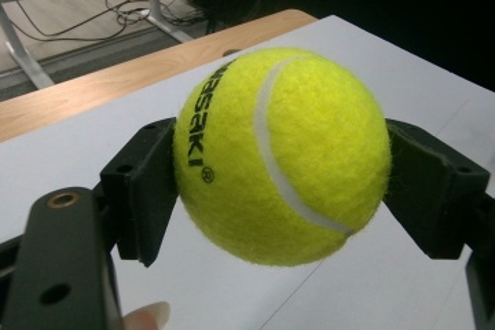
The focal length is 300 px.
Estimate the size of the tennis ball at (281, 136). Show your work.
Actual span ≈ 6.3 cm
Edges: (281, 48), (281, 264)
Span in pixels = 264 - 48 = 216 px
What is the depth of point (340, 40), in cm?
54.2
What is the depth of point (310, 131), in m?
0.075
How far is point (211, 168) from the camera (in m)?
0.080
